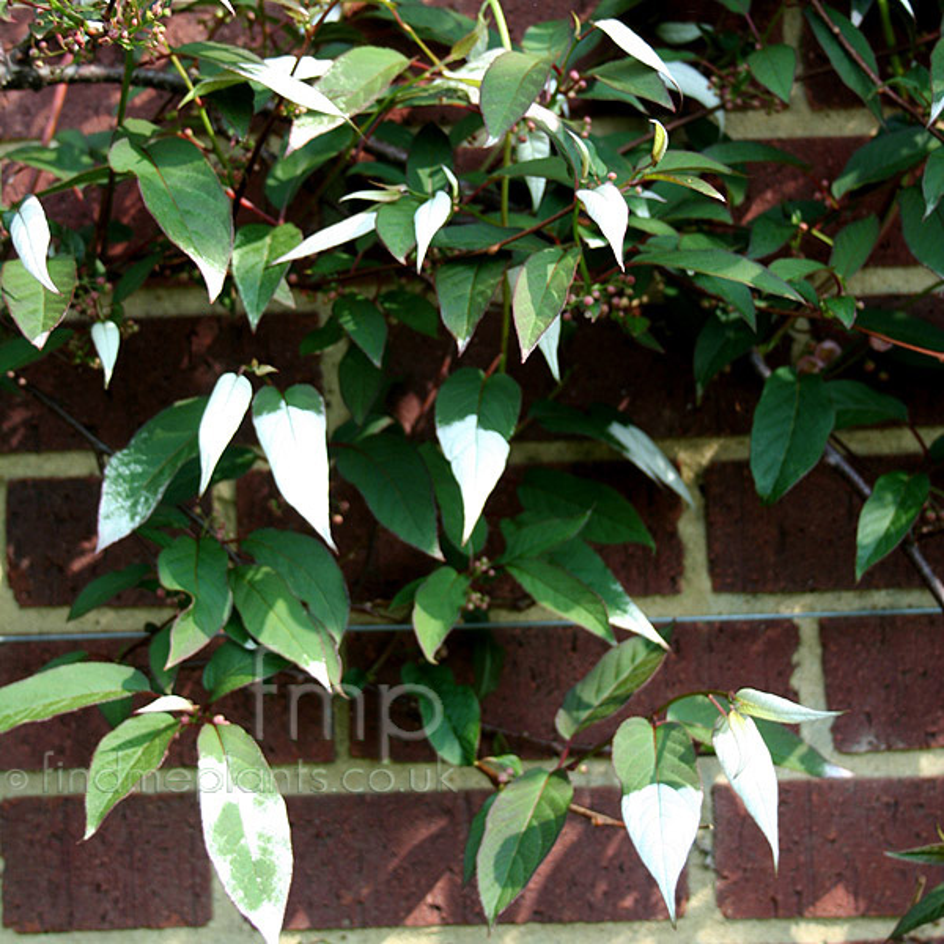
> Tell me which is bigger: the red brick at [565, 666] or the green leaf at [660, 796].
bigger is the red brick
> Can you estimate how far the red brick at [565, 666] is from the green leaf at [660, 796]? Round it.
My estimate is 7 inches.
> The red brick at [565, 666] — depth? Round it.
Maybe 35 inches.
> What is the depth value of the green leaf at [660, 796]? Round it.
Estimated at 28 inches.
